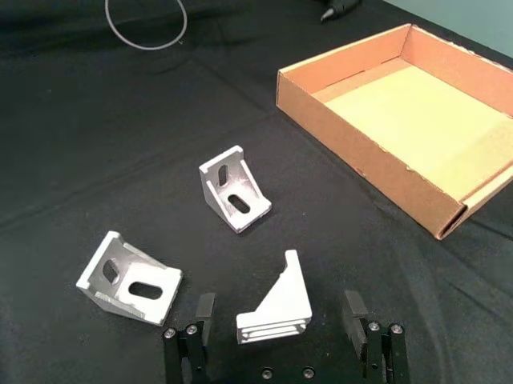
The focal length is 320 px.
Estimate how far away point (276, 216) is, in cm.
24.4
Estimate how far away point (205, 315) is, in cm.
14.3
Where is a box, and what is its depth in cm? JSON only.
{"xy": [414, 110], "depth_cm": 33.0}
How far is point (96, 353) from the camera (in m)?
0.182
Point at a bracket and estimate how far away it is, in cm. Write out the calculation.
Location: (118, 270)
Edges: (91, 259), (170, 307)
Size in pixels = sqrt((170 - 91)**2 + (307 - 259)**2) = 92 px
True size ~ 5.5 cm
Distance from the camera = focal length * true size / size in pixels = 320 * 5.5 / 92 = 19.1 cm
